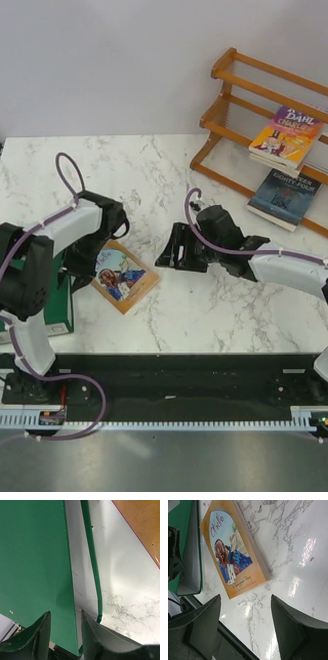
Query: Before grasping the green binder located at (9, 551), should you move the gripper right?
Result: no
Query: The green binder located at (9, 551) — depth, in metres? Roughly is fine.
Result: 0.17 m
